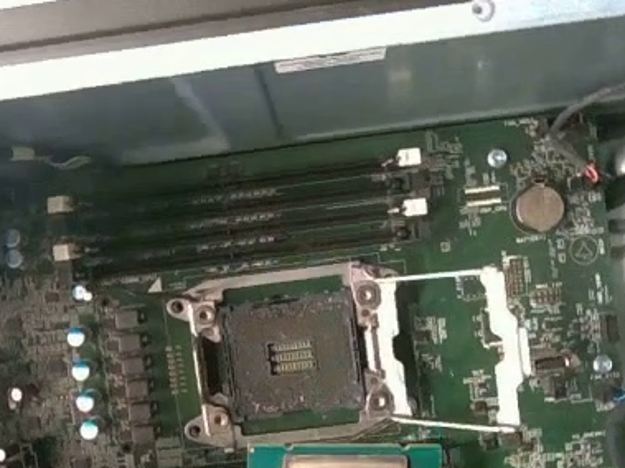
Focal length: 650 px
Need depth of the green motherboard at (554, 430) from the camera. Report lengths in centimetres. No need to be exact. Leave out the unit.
28
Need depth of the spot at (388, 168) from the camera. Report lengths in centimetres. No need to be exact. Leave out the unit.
28
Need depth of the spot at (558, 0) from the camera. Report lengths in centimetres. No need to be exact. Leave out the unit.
14
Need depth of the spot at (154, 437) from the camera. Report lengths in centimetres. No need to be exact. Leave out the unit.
28
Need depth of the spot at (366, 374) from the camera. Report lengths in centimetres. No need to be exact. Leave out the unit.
28
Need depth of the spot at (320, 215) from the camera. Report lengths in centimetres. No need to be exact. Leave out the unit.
29
